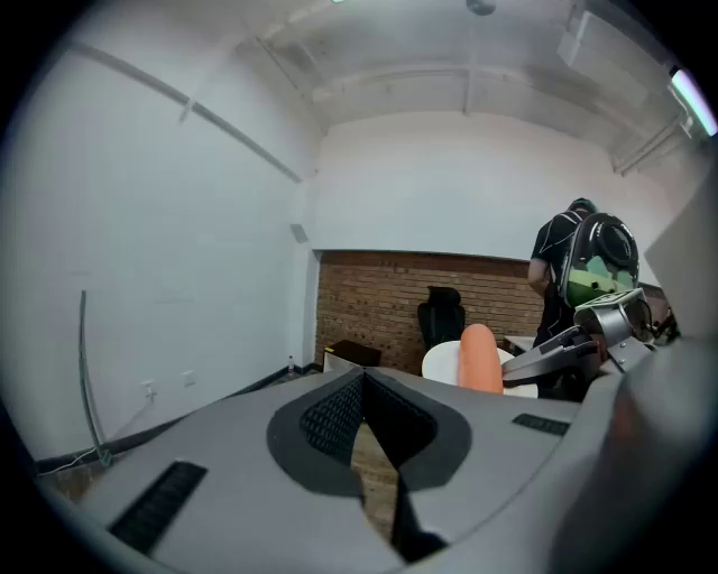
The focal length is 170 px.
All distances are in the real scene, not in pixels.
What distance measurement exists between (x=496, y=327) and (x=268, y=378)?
88.54 inches

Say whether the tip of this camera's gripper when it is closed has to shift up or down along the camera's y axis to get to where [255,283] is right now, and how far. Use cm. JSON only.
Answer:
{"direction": "up", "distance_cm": 6.5}

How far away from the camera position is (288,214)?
1578 millimetres

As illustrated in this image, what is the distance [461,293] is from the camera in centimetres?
140.8

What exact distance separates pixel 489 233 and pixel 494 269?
33.7 centimetres

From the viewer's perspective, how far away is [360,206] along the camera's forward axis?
5.218 feet

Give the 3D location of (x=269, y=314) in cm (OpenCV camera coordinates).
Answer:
(-86.0, 28.6, 148.4)

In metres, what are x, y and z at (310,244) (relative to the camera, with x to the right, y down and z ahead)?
(-0.541, -0.425, 1.754)

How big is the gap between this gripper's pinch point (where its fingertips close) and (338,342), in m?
1.644

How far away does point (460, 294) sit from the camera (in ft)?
4.631

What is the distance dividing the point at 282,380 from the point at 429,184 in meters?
2.454

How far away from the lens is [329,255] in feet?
6.187

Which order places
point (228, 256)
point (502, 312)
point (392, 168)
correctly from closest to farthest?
point (228, 256), point (502, 312), point (392, 168)

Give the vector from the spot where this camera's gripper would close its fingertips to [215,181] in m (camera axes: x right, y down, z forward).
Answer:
(-1.007, -0.770, 0.740)

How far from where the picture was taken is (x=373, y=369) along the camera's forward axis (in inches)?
4.03

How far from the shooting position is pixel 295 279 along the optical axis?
5.794 ft

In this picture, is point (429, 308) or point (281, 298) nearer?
point (429, 308)

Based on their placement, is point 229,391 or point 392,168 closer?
point 229,391

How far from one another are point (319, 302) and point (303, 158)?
5.304 ft

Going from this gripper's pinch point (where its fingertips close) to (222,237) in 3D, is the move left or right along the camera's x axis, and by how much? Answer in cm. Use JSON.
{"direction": "left", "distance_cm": 99.5}

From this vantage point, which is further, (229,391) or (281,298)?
(281,298)

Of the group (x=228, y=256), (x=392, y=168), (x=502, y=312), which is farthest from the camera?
(x=392, y=168)

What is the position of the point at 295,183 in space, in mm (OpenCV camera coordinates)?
(-689, -1077, 1581)

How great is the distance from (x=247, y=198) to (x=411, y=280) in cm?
159.3

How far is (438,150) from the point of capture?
132.1 centimetres

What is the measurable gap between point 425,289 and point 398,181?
42.29 inches

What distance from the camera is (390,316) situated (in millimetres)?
1629
